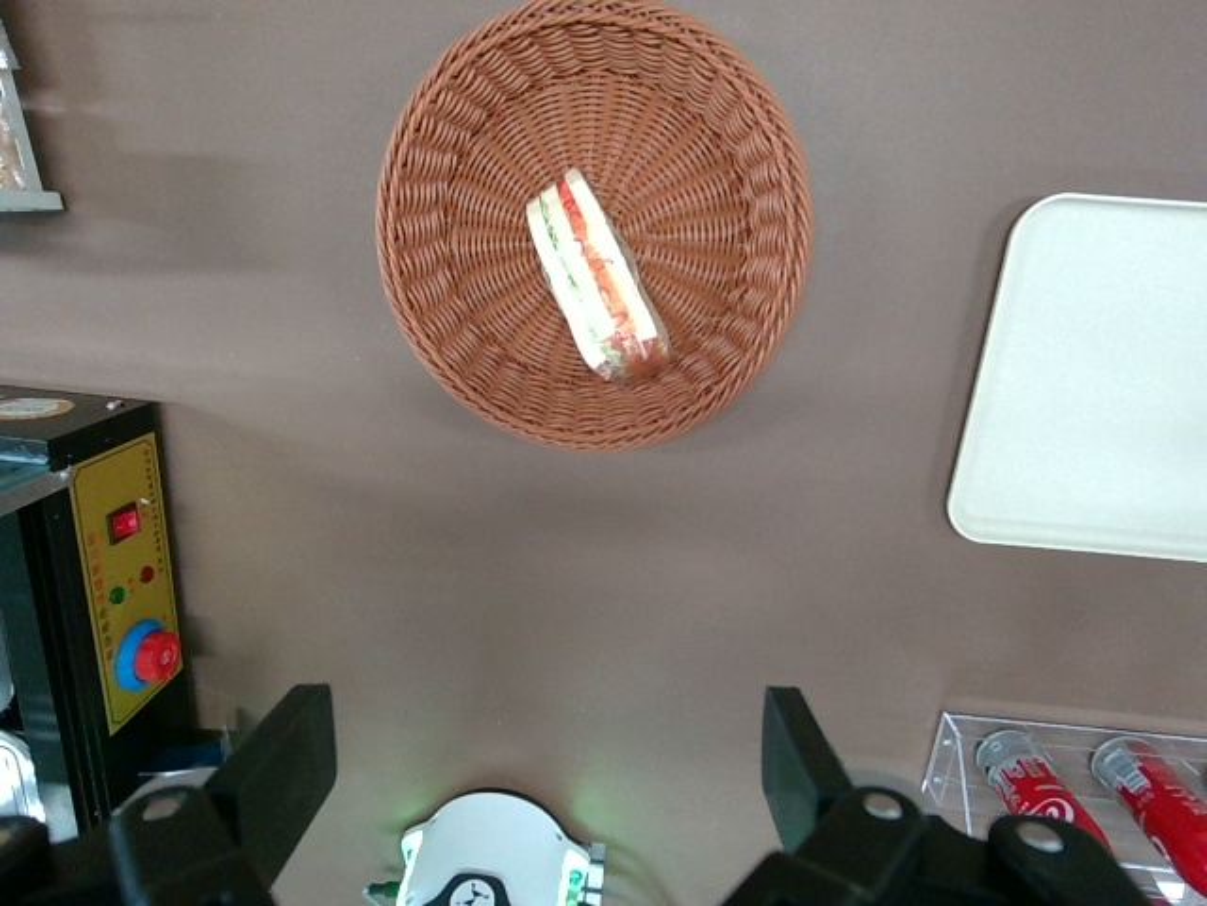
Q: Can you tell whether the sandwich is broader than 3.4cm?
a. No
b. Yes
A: b
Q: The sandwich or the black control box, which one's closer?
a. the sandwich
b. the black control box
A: a
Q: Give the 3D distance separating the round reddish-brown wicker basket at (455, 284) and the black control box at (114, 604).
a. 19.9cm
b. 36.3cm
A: b
